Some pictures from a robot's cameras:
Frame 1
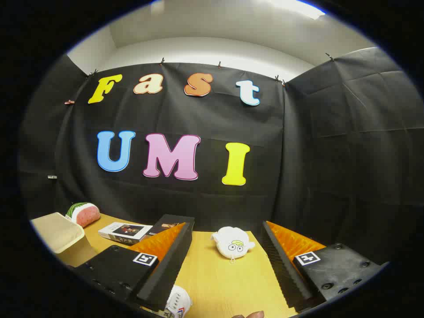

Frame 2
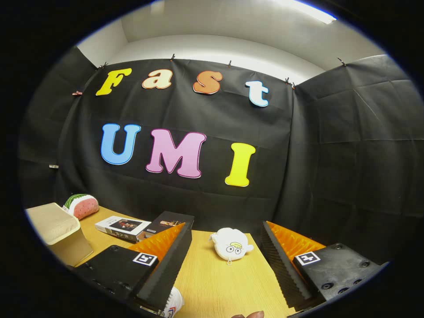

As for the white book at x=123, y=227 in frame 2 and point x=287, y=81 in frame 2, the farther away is point x=287, y=81 in frame 2.
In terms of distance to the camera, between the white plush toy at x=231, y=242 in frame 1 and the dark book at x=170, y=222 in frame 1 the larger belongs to the dark book.
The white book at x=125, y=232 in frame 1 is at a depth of 0.481 meters.
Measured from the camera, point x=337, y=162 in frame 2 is 0.563 meters away.
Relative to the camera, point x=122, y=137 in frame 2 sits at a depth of 0.839 meters.
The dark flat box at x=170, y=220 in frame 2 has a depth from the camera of 0.567 meters.
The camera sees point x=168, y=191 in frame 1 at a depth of 0.855 meters.
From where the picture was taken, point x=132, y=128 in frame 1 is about 0.856 meters away.
